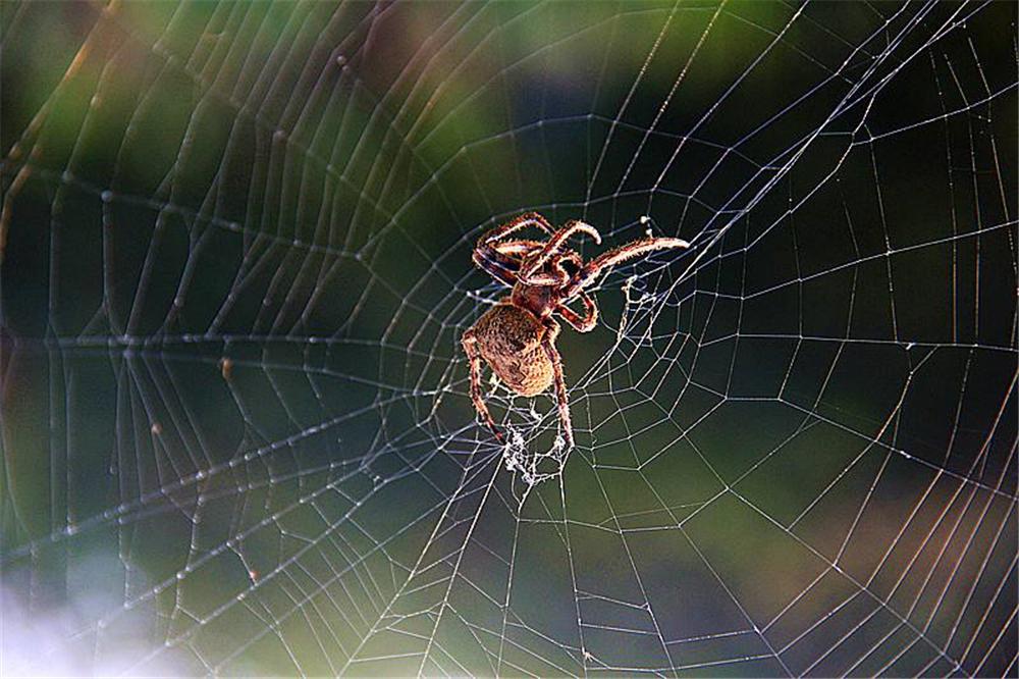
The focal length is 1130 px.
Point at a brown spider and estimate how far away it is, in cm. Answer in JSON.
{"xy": [536, 306], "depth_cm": 19.3}
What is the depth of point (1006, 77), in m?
0.191
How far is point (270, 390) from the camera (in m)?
0.258
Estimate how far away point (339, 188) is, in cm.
24.9
